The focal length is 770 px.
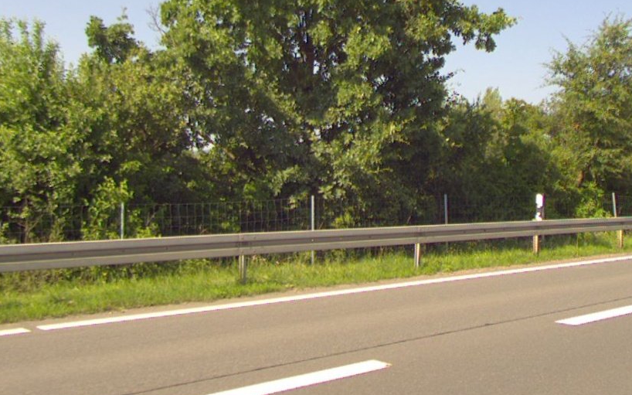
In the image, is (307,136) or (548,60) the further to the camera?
(548,60)

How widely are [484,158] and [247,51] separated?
7.47 metres

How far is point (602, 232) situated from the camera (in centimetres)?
2165

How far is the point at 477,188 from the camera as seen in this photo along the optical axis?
65.8 ft

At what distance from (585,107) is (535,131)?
2073 mm

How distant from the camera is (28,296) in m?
9.81

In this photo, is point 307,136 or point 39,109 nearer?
point 39,109

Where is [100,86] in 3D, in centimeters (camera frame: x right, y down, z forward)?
(-348, -171, 1221)

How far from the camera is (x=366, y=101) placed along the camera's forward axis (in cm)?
1493

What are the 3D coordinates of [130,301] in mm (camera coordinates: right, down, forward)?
(-2350, 1259, 9642)

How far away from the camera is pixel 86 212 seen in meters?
12.6

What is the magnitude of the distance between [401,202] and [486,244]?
2.16 m

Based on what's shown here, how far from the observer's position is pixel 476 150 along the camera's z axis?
68.2 ft

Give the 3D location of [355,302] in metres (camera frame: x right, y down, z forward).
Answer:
(0.50, 1.31, 10.00)

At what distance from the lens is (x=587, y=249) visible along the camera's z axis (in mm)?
17777

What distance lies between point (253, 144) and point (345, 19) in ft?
11.1

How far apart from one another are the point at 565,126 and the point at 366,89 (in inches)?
629

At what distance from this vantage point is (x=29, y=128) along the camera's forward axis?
39.5ft

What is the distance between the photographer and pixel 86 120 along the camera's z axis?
1210 cm

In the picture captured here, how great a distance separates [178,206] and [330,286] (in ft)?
13.7

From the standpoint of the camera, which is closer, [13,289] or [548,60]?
[13,289]

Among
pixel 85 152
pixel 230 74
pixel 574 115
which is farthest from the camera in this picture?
pixel 574 115

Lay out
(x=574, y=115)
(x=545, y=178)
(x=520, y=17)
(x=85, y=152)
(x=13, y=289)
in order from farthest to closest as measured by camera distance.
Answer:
1. (x=574, y=115)
2. (x=545, y=178)
3. (x=520, y=17)
4. (x=85, y=152)
5. (x=13, y=289)
